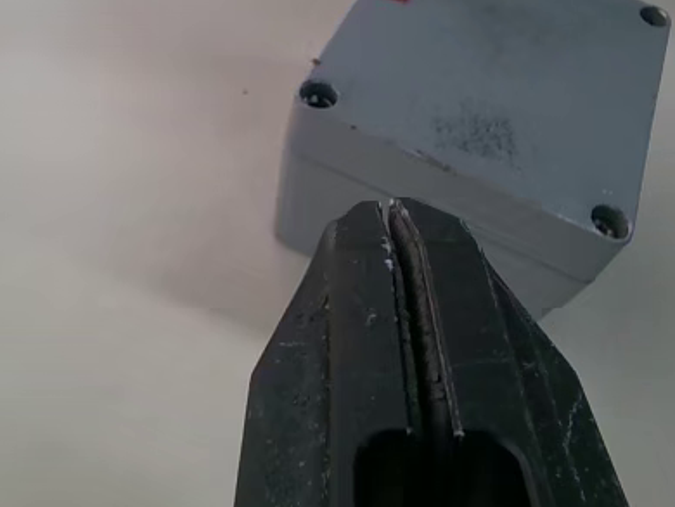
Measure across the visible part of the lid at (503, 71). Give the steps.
Real span ≈ 6.7 cm
Opposite edges: (352, 10), (650, 132)
Span in the image = √((650 - 352)² + (132 - 10)²) = 322 px
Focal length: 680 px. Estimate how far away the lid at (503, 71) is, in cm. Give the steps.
Depth = focal length × real span / span in the image = 680 × 6.7 / 322 = 14.1 cm
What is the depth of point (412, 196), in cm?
13.5
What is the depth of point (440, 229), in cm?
8.1
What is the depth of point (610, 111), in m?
0.14
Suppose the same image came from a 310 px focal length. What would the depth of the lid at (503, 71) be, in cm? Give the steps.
Depth = focal length × real span / span in the image = 310 × 6.7 / 322 = 6.5 cm
